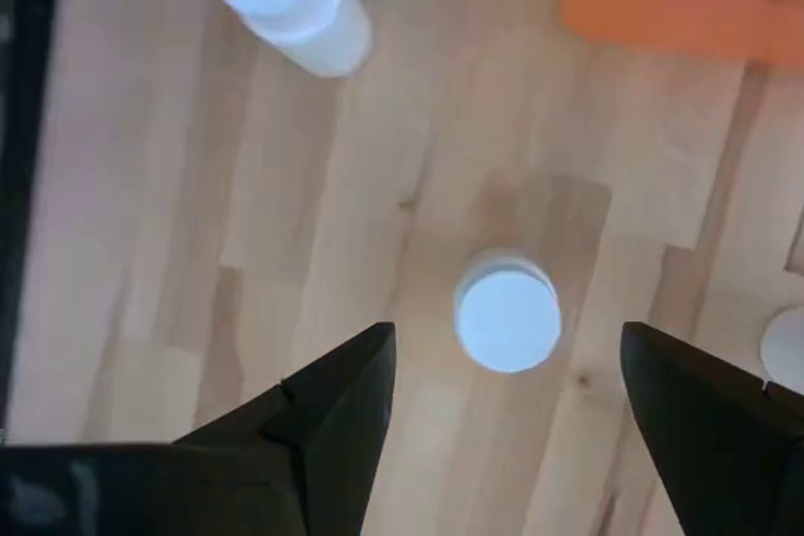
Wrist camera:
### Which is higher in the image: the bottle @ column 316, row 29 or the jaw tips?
The bottle @ column 316, row 29

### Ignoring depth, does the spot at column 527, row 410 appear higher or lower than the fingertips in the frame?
Lower

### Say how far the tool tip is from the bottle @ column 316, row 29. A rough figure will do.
Roughly 140 millimeters

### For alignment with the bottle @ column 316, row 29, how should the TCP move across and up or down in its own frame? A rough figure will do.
Left 67 millimeters, then up 75 millimeters

